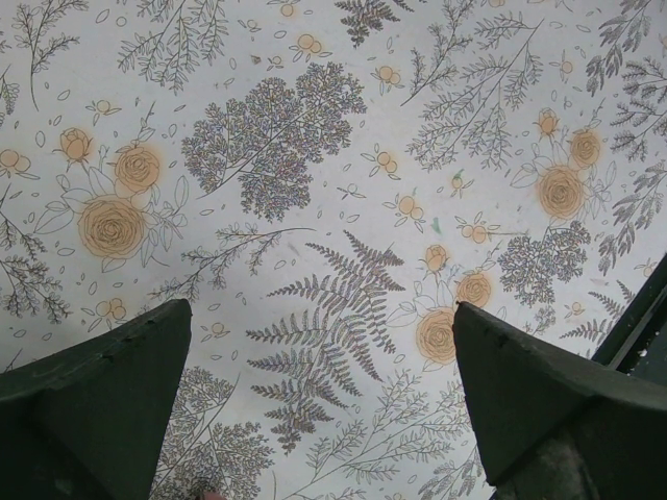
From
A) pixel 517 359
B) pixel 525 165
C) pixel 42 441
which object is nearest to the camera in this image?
pixel 42 441

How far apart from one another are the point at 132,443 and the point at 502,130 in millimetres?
323

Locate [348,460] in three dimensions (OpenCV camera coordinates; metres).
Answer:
(0.011, 0.149, 0.314)

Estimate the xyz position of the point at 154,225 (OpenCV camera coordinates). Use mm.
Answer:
(-115, -16, 286)

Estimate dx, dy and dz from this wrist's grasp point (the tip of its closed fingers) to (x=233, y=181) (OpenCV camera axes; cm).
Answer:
(-6.1, -6.6, 14.8)

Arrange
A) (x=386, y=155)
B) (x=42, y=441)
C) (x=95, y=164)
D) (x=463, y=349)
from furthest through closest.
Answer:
(x=386, y=155) → (x=95, y=164) → (x=463, y=349) → (x=42, y=441)

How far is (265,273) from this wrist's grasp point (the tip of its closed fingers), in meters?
0.158

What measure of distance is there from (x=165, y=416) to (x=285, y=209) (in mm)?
193

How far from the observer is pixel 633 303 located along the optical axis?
367 millimetres

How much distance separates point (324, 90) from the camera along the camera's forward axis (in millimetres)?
310

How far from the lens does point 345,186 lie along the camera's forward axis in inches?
12.33

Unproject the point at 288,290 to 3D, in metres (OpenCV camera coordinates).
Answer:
(-0.031, 0.027, 0.304)

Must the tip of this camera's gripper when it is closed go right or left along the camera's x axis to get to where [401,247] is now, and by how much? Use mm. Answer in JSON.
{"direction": "right", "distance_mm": 54}

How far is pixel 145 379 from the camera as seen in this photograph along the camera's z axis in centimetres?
11.2

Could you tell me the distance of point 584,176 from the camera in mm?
355

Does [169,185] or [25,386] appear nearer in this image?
[25,386]

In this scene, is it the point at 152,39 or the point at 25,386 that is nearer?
the point at 25,386

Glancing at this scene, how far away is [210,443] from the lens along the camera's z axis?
29.3 cm

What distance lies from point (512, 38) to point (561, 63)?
4.5 cm

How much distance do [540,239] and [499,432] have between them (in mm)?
271

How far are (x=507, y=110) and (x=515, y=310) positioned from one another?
0.498 feet

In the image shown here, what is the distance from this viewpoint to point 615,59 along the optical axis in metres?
0.362

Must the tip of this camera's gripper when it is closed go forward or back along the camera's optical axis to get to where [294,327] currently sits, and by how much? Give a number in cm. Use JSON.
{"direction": "forward", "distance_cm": 15.6}

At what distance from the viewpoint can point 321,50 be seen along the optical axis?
0.309m

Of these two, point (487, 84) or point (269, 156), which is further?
point (487, 84)

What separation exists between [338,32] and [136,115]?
0.148 m

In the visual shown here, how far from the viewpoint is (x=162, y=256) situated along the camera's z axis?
11.29 inches
